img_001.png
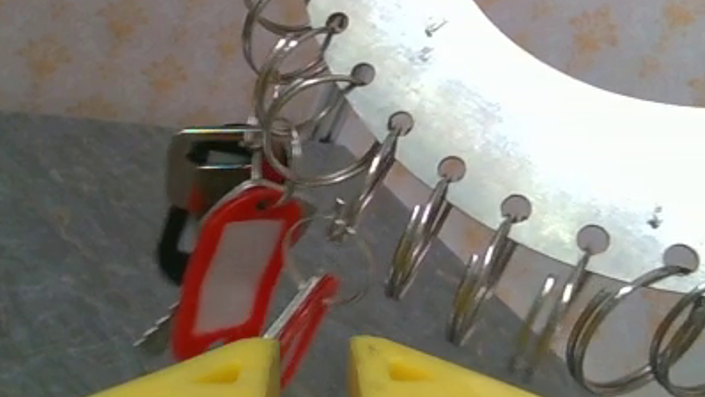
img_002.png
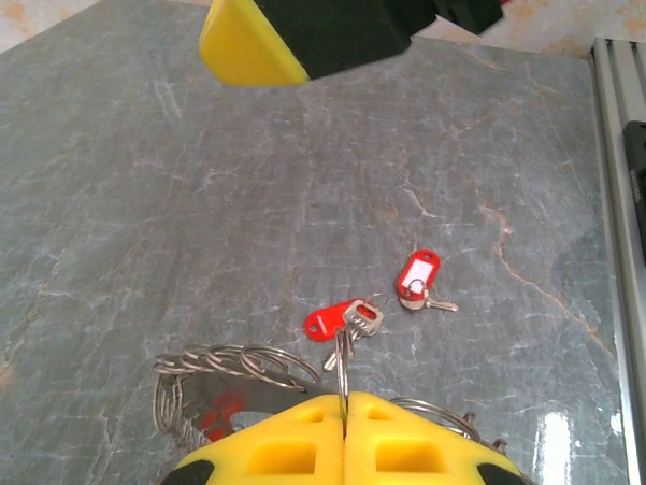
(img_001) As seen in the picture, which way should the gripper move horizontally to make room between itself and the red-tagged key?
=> right
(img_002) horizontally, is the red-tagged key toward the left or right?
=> right
